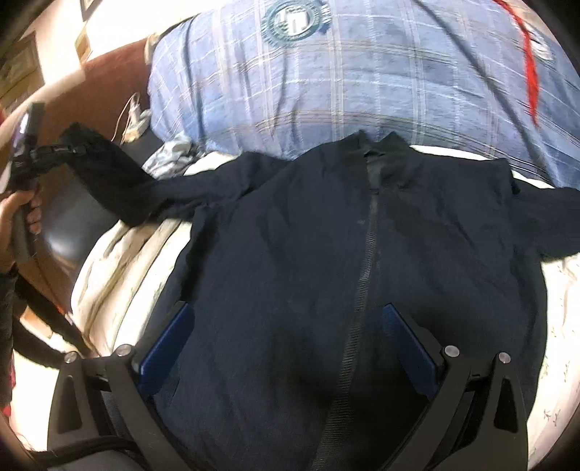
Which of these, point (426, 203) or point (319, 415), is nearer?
point (319, 415)

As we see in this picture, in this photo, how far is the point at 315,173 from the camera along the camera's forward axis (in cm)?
32.3

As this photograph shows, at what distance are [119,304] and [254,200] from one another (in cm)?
26.4

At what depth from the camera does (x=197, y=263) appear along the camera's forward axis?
257mm

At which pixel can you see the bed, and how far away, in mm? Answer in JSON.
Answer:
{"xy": [120, 261], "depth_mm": 316}

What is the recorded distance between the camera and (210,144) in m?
0.515

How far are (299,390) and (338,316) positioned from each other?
7.1 cm

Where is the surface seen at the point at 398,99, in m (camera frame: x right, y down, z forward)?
(0.201, -0.253, 0.310)

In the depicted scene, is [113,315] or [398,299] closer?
[398,299]

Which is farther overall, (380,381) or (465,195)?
(465,195)

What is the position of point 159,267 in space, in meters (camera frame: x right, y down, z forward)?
(-0.192, 0.042, 0.297)

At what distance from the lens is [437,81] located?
256 millimetres

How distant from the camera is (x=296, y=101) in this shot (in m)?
0.387

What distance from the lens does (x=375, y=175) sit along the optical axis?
30.5 cm

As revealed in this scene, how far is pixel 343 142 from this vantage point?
35.6 cm

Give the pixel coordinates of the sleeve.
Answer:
(120,181)

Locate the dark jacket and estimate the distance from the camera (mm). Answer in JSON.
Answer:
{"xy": [326, 254], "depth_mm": 223}

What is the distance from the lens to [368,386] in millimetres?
138

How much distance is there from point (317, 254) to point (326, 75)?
0.351m

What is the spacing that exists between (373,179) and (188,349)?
0.319 meters

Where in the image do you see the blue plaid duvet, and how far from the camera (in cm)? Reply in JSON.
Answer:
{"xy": [326, 83], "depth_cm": 34.8}
